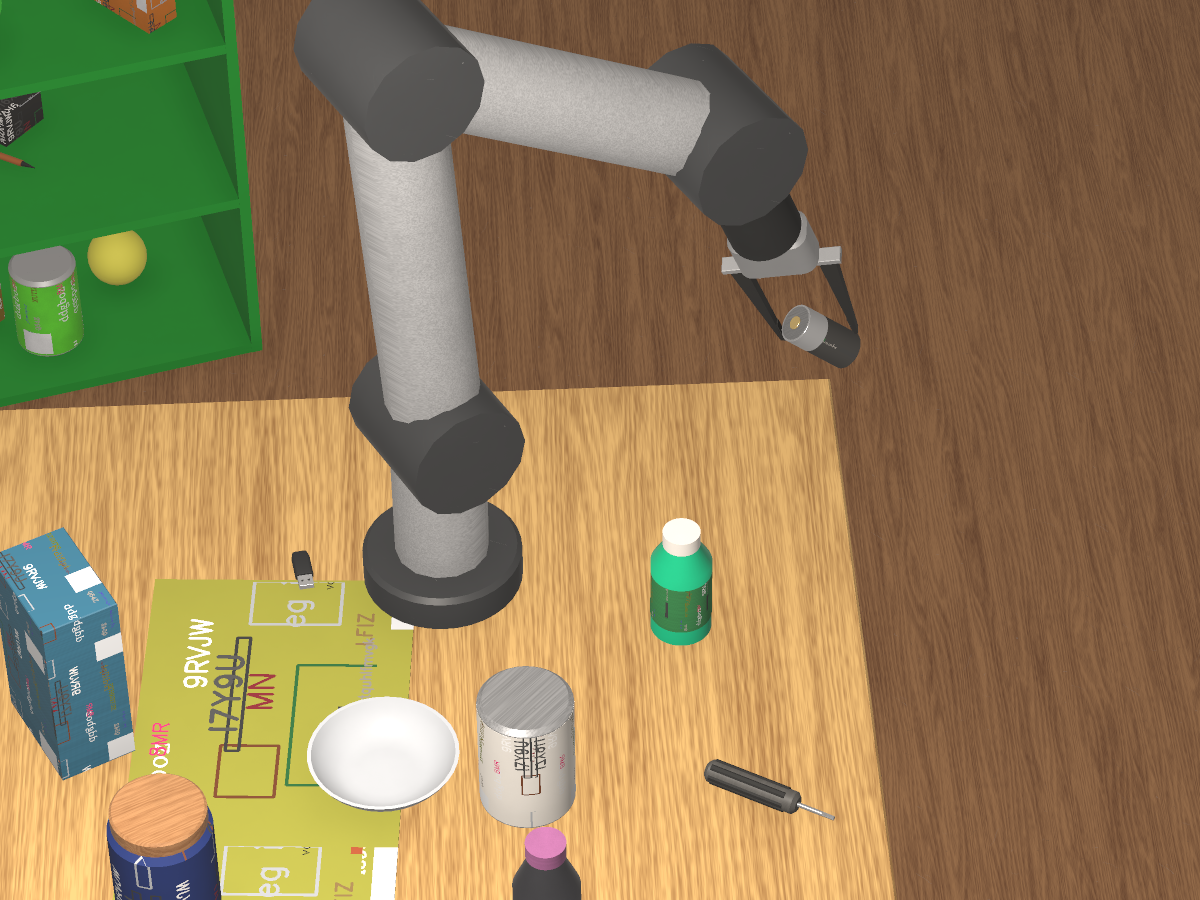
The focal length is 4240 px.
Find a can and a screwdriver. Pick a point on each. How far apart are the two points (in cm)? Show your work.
Can: pixel (526, 746), depth ≈ 317.9 cm
Screwdriver: pixel (756, 788), depth ≈ 325.4 cm
Difference in the image plane ≈ 17.9 cm
Depth difference = 325.4 - 317.9 = 7.5 cm
Total distance = √(difference in the image plane² + depth difference²) = √(17.9² + 7.5²) = 19.4 cm
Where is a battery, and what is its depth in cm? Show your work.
Pixel: (821, 336)
Opposite edges: (785, 317), (856, 354)
Size in pixels = √((856 - 785)² + (354 - 317)²) = 80 px
Physical size ≈ 6.8 cm
Depth = focal length × physical size / size in pixels = 4240 × 6.8 / 80 = 360.4 cm
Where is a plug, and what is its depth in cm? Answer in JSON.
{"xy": [303, 569], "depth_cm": 343.9}
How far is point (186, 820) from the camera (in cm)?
305.6
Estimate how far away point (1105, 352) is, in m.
4.724
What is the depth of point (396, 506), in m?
3.369
